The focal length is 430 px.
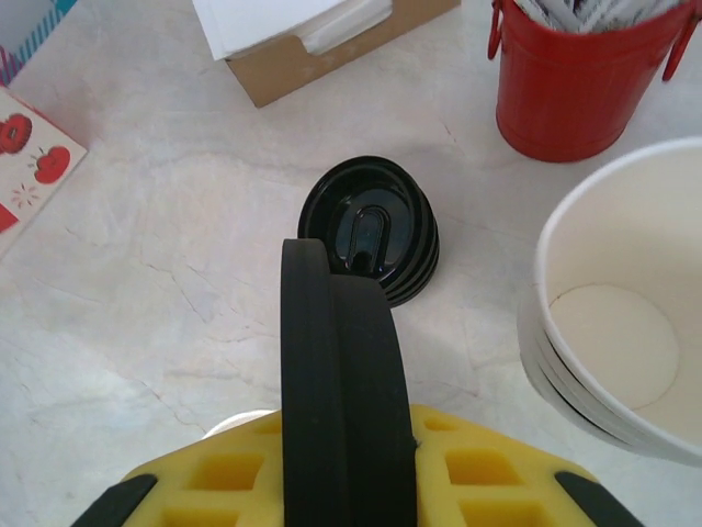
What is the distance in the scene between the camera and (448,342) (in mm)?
290

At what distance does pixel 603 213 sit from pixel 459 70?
0.257 metres

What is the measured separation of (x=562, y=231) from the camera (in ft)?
0.440

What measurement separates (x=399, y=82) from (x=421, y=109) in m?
0.035

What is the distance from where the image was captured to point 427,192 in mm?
329

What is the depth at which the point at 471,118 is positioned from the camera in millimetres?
339

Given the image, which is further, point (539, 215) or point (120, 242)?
point (120, 242)

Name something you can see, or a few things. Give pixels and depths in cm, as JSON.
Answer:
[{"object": "black lid", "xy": [370, 224], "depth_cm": 28.1}]

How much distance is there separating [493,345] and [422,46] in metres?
0.262

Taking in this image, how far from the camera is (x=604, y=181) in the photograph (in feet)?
0.418

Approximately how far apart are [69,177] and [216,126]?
0.554 feet

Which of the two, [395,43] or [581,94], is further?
[395,43]

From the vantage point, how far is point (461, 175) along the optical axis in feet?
1.070

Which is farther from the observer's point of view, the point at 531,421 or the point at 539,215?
the point at 539,215

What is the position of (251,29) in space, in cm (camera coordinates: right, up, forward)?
(-7.6, 19.0, 34.6)

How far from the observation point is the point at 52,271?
1.325ft

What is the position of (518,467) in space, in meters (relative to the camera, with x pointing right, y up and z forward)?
(0.025, -0.030, 0.063)

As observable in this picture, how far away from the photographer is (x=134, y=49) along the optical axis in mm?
477
